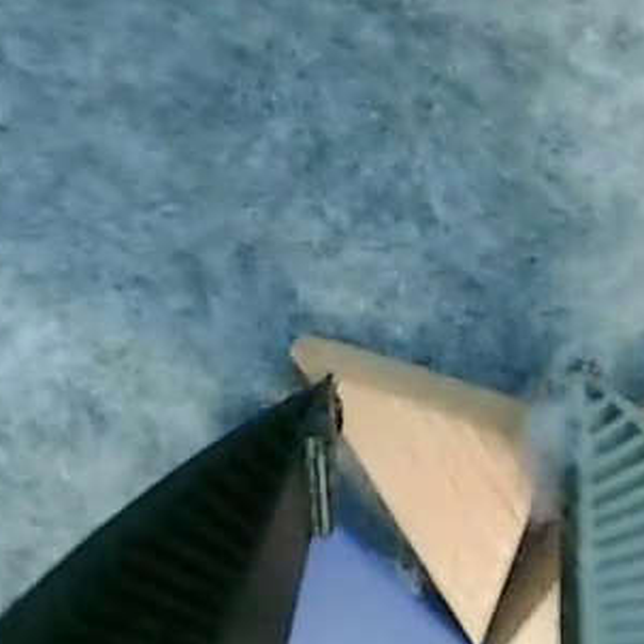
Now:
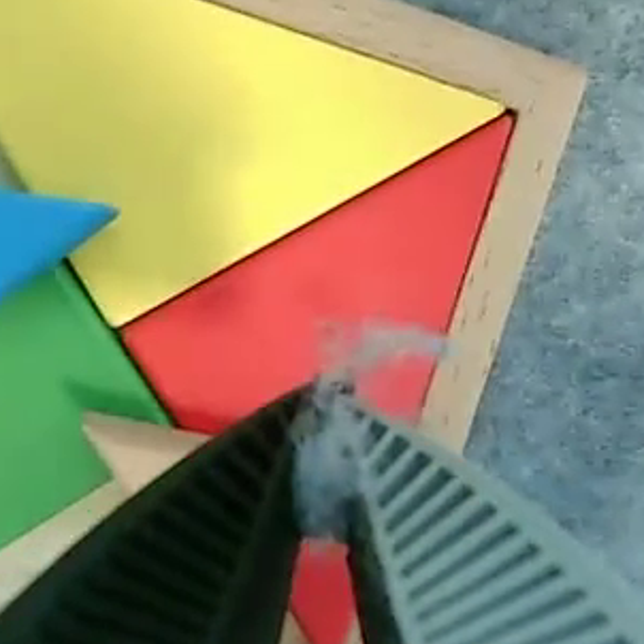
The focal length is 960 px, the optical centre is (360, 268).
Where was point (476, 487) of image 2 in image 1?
on the gripper
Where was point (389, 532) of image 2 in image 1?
on the gripper
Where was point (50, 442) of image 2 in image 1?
out of view
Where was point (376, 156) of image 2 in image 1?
out of view
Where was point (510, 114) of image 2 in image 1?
out of view
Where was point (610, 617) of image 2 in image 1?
on the gripper
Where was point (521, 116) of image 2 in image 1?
out of view
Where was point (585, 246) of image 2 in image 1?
out of view
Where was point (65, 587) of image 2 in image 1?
on the gripper
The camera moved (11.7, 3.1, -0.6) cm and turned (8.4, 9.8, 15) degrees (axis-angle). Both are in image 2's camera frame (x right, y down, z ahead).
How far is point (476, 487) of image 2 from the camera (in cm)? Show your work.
Same point in image 1: it moves with the camera, so can't triangulate
Estimated depth: about 10.7 cm
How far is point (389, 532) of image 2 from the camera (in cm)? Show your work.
Same point in image 1: it moves with the camera, so can't triangulate
Estimated depth: about 10.2 cm
